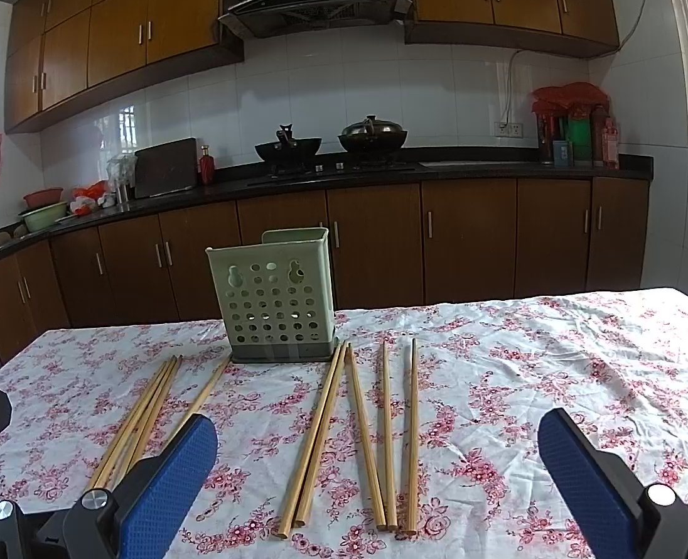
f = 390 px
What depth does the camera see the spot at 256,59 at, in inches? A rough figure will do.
74 inches or so.
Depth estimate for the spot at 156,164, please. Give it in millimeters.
Roughly 1997 millimeters.
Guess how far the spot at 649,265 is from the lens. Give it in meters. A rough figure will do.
I'd estimate 1.48 meters.
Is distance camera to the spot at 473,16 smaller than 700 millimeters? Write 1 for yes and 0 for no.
0
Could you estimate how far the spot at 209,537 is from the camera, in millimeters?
214 millimeters from the camera.
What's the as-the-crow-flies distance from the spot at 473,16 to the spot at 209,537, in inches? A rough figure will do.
Around 78 inches.
